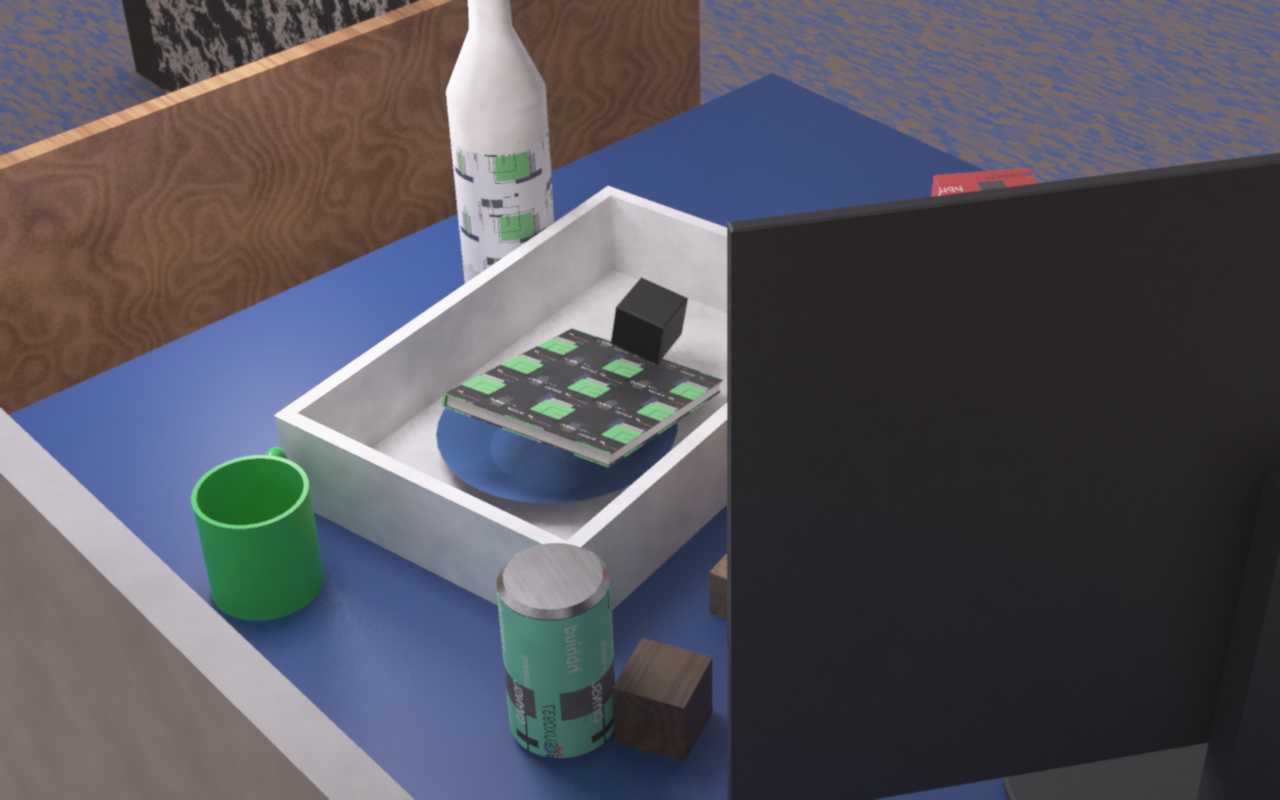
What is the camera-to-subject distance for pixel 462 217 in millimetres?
1508

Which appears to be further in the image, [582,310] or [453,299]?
[582,310]

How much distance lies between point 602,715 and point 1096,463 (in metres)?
0.380

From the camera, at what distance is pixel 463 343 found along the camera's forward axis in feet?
4.765

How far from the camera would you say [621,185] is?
67.35 inches

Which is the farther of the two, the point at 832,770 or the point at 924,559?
the point at 832,770

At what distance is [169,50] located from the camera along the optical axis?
3.112m

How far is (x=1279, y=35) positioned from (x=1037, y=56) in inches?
19.73

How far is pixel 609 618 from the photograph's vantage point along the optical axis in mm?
1114

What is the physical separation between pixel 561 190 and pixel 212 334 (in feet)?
1.147

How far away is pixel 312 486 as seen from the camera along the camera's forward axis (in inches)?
52.55

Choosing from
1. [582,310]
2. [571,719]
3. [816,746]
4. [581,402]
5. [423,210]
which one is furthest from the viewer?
[423,210]

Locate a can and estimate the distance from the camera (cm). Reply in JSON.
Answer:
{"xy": [557, 649], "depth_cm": 109.5}

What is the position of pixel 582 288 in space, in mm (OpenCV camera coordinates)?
(-47, -91, 1562)

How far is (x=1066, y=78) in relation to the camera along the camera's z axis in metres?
3.716

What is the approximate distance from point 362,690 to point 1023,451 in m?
0.507

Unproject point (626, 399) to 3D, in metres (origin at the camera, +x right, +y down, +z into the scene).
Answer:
(-0.010, 0.000, 1.356)

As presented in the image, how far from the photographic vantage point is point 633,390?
4.508ft
